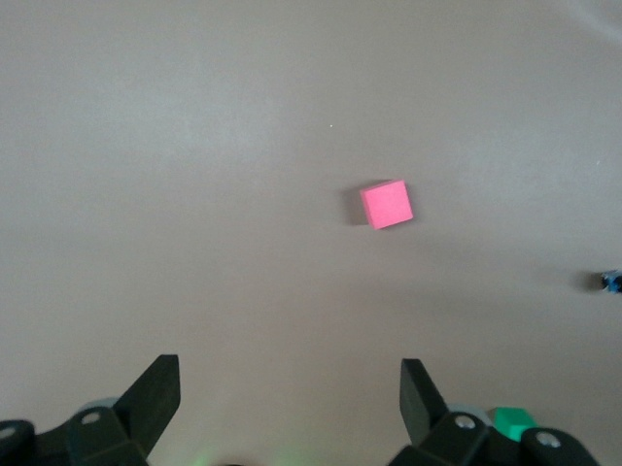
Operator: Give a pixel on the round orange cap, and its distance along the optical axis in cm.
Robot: I don't see the round orange cap anywhere in the frame.
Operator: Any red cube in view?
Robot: yes
